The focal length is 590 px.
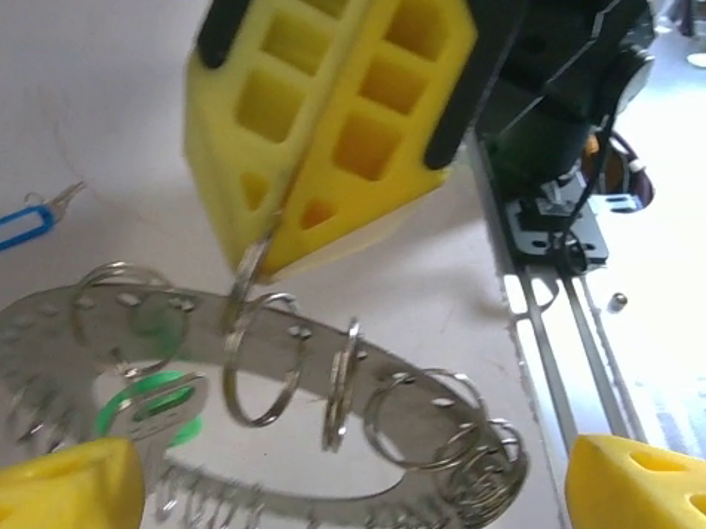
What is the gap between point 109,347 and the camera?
4.62 inches

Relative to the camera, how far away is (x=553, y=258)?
15.54 inches

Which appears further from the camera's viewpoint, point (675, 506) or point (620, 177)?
point (620, 177)

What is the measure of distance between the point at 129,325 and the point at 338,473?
0.20 m

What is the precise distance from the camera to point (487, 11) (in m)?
0.10

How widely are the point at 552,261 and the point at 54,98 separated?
38.6 cm

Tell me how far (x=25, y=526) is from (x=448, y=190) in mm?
387

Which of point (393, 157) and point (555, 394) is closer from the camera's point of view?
point (393, 157)

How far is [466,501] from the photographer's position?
0.13m

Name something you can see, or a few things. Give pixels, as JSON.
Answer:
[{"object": "keyring", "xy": [92, 326]}]

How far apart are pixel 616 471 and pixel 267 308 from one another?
0.06 metres

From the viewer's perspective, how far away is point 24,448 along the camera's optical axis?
27.1cm

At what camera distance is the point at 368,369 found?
0.11 meters

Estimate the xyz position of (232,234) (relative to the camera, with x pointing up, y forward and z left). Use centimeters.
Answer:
(0.5, 10.1, 2.1)

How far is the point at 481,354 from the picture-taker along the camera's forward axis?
0.34m

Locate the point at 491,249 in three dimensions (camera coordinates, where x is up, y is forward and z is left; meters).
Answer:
(0.010, 0.397, -0.094)

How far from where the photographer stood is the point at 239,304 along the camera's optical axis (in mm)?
103

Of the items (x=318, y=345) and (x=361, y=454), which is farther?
(x=361, y=454)
